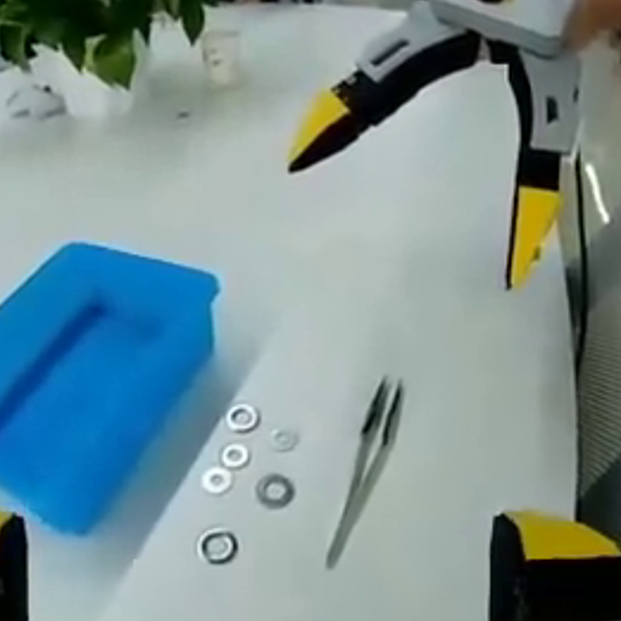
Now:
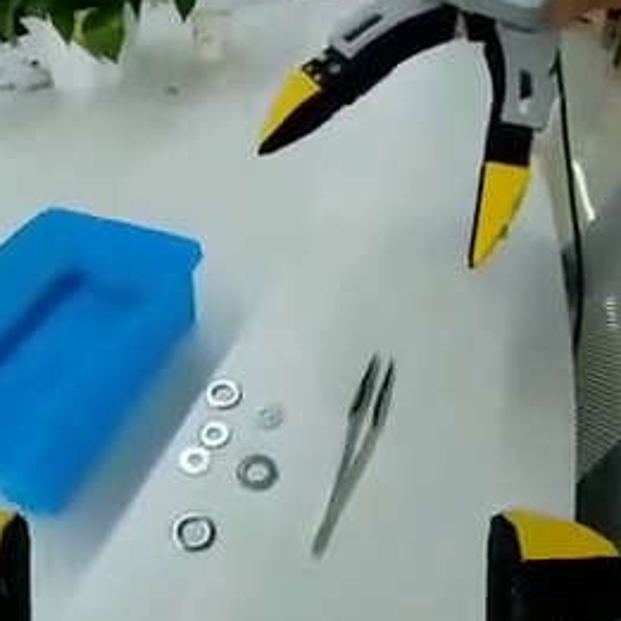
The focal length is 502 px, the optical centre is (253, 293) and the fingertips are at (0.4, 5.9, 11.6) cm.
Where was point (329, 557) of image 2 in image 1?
[342, 569]
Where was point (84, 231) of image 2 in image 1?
[106, 265]
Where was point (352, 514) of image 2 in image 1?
[364, 527]
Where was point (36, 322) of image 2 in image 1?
[63, 352]
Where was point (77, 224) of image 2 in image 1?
[99, 258]
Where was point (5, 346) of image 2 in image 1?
[34, 375]
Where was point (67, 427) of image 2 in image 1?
[98, 454]
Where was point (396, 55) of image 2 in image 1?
[421, 79]
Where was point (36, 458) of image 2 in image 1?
[68, 481]
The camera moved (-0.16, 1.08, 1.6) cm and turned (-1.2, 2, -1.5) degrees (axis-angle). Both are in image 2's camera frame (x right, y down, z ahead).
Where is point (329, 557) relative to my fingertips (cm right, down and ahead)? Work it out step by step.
Same point in image 1: (342, 569)
Lens distortion: too large to triangulate
Estimated depth ≈ 19.6 cm
Right of the camera ≈ 3.3 cm
Down from the camera ≈ 11.6 cm
Offset = (right, down, depth) − fingertips = (3.3, 11.6, 19.6) − (0.4, 5.9, 11.6) = (2.9, 5.7, 8.0) cm
Between the fingers? no
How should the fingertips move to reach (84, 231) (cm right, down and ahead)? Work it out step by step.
Same point in image 1: (106, 265)
Lens distortion: too large to triangulate
Estimated depth ≈ 31.0 cm
Right of the camera ≈ -10.9 cm
Down from the camera ≈ -4.0 cm
Offset = (right, down, depth) − fingertips = (-10.9, -4.0, 31.0) − (0.4, 5.9, 11.6) = (-11.3, -9.9, 19.4) cm
Between the fingers? no
